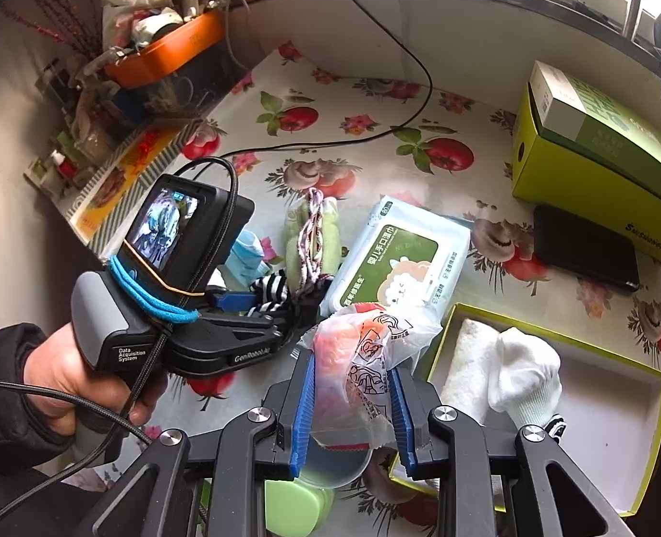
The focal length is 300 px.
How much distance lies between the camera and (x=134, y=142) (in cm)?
55.8

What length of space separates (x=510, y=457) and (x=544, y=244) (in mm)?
285

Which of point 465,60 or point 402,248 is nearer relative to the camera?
point 402,248

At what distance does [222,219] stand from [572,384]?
12.41 inches

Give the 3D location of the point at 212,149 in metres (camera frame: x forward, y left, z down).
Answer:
(0.429, 0.195, -0.195)

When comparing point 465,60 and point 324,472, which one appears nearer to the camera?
point 324,472

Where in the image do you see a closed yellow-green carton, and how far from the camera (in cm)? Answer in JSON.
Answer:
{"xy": [577, 176], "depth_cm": 22.4}

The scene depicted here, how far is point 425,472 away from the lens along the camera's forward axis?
61 mm

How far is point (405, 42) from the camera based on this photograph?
1.180 ft

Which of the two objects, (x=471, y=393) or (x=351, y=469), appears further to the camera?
(x=471, y=393)

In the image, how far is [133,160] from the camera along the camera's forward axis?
0.521 metres

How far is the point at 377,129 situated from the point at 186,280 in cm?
35.8

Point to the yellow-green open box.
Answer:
(646, 435)

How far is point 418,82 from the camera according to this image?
419 mm

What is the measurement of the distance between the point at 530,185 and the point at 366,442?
12.63 inches

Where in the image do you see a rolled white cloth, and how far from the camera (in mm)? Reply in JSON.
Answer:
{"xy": [464, 363], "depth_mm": 209}

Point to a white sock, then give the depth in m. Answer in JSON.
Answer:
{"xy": [521, 378], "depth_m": 0.174}

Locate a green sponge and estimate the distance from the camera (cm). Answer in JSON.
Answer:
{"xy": [296, 506], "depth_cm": 15.4}

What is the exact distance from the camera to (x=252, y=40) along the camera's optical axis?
18.22 inches

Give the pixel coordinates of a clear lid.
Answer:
(334, 464)

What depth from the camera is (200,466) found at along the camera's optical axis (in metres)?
0.061

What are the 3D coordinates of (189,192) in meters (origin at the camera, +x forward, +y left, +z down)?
(0.153, 0.082, -0.044)

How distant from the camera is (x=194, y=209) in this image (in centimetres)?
14.2
